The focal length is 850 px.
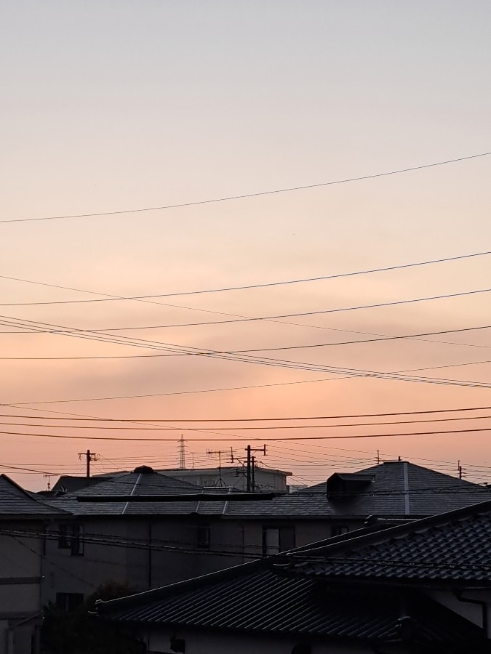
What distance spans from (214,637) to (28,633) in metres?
18.6

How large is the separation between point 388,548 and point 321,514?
31.3 m

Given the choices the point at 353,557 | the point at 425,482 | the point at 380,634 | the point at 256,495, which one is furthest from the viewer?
the point at 425,482

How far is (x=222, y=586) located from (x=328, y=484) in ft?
104

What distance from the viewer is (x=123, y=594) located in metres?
40.6

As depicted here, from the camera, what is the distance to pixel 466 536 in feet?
48.5

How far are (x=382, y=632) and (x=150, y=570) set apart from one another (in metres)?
39.5

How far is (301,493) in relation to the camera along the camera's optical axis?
4884 centimetres

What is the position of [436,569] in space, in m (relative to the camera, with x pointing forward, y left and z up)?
(12.91, -2.90, -3.68)

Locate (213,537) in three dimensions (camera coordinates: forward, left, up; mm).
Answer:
(51625, 1940, -12762)

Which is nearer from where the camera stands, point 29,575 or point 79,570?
point 29,575

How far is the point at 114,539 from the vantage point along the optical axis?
47.7m

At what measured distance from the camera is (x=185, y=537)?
5150 cm

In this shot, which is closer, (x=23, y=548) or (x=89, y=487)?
(x=23, y=548)

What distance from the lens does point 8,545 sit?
30469 mm

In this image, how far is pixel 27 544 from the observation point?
30969 millimetres

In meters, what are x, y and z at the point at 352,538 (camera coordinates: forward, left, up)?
(17.28, -2.17, -4.29)

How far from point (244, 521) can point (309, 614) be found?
119ft

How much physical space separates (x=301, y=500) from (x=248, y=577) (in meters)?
32.3

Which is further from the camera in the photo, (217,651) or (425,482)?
(425,482)

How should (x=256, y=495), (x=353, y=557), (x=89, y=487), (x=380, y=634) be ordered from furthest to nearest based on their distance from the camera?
(x=89, y=487) > (x=256, y=495) > (x=353, y=557) > (x=380, y=634)

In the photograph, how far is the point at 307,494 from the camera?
48.6m

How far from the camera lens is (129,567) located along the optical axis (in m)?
49.5
